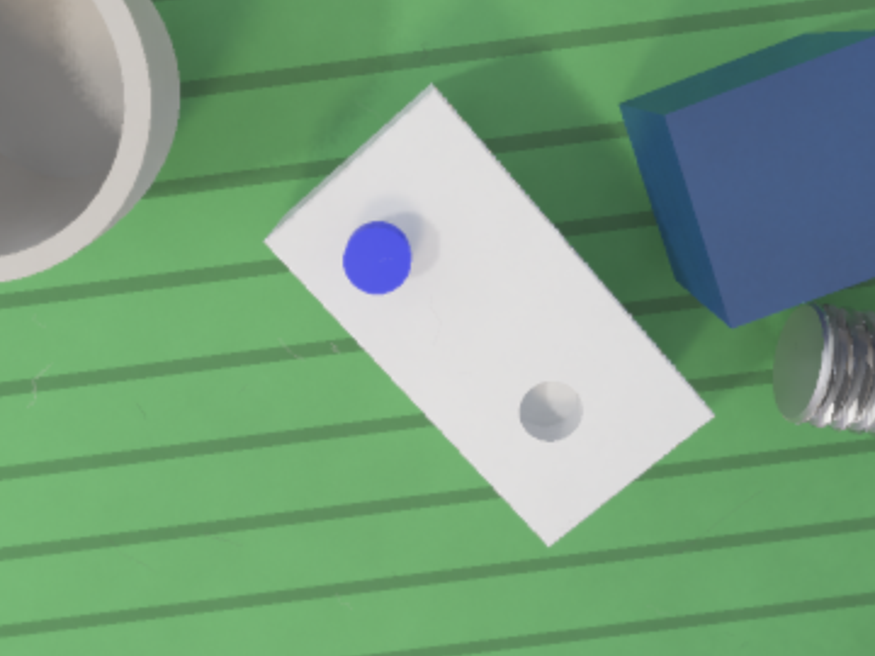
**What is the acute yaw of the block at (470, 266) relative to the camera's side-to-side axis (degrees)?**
around 49 degrees

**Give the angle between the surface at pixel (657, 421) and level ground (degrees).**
around 0 degrees

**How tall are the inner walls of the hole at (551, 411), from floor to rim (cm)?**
around 0.9 centimeters

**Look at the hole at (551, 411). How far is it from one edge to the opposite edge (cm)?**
around 1.3 centimeters

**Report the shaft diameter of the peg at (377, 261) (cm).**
around 1.2 centimeters

